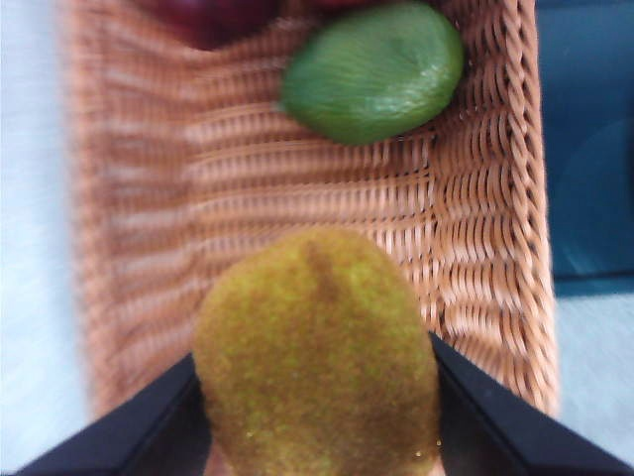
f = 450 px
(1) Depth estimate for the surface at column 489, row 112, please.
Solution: 19.5 cm
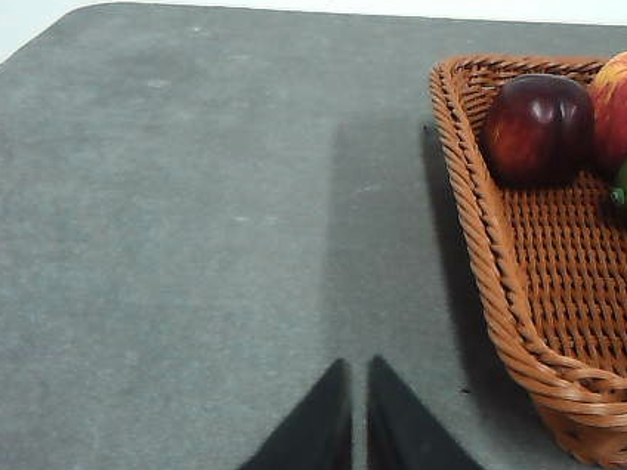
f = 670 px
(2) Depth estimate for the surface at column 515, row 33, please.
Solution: 66.2 cm
